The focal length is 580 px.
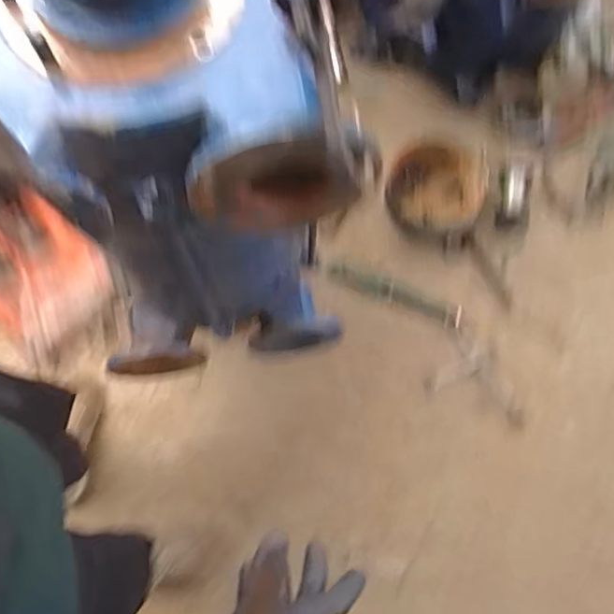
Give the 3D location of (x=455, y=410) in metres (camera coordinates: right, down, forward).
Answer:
(0.361, 0.253, 1.406)

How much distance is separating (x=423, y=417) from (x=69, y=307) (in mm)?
1165

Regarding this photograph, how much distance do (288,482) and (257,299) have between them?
0.528m

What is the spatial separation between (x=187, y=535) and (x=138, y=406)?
31.6 cm

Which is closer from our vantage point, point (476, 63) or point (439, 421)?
point (439, 421)

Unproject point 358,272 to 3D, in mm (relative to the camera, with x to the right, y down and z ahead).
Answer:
(136, -91, 1528)

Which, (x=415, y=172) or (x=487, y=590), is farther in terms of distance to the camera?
(x=415, y=172)

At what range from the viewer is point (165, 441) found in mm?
1363

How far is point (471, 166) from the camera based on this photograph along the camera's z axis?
1.565 meters

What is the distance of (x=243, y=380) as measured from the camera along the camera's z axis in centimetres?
139.1

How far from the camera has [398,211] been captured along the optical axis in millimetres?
1535

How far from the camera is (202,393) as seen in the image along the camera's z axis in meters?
1.388

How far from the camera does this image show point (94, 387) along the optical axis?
1.323m

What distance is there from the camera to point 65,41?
22.49 inches

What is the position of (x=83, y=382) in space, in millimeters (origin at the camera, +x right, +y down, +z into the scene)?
(-503, 171, 1299)

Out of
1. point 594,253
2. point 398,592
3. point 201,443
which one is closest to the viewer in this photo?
point 398,592

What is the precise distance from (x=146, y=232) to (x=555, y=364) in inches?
43.37

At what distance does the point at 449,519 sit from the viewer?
51.72 inches

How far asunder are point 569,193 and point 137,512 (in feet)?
4.493

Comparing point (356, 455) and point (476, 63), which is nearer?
point (356, 455)

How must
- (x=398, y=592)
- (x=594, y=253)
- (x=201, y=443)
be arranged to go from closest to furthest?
(x=398, y=592), (x=201, y=443), (x=594, y=253)

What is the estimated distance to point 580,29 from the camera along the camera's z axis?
1.687 meters

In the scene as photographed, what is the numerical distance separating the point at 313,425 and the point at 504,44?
1.132m
